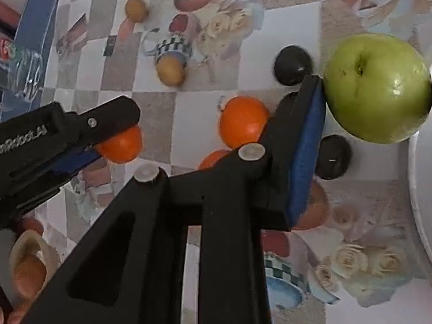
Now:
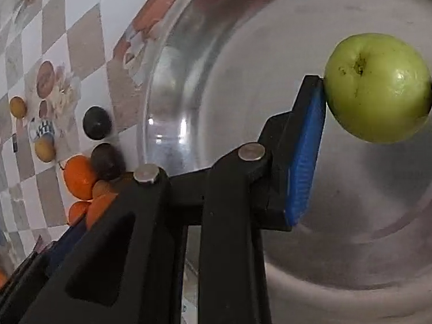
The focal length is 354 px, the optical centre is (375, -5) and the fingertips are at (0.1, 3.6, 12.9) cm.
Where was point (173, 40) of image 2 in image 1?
out of view
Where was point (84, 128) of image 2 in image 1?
[273, 67]
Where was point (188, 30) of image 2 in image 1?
out of view
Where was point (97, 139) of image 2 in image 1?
[287, 84]
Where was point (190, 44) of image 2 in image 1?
out of view
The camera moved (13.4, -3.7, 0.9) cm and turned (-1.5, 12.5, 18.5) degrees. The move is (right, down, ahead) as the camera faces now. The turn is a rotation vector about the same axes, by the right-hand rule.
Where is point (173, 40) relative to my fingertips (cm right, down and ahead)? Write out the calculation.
Match in image 1: out of view, so can't triangulate
Depth by eye ≈ 18.2 cm
Right of the camera ≈ -11.8 cm
Down from the camera ≈ 2.6 cm
Offset = (right, down, depth) - fingertips = (-11.8, 2.6, 18.2) - (0.1, 3.6, 12.9) = (-11.9, -1.0, 5.3) cm
Would closing now pinch that exact spot? no
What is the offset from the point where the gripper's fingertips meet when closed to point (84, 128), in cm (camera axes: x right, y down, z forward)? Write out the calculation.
Match in image 1: (273, 67)
Lens distortion: too large to triangulate
Depth by eye ≈ 18.9 cm
Right of the camera ≈ -22.5 cm
Down from the camera ≈ 10.3 cm
Offset = (right, down, depth) - fingertips = (-22.5, 10.3, 18.9) - (0.1, 3.6, 12.9) = (-22.6, 6.7, 6.0) cm
Would closing now pinch that exact spot? no
